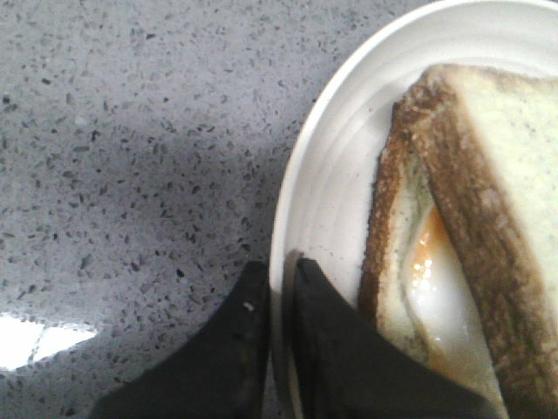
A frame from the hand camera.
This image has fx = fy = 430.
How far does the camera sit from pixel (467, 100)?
11.0 cm.
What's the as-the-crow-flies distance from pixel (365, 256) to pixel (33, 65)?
11.6 cm.
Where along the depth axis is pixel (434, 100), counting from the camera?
11.4 cm.
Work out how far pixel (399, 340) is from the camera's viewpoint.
12.3 cm.
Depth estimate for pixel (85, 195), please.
12.3 cm.
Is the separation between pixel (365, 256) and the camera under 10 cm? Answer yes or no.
No.
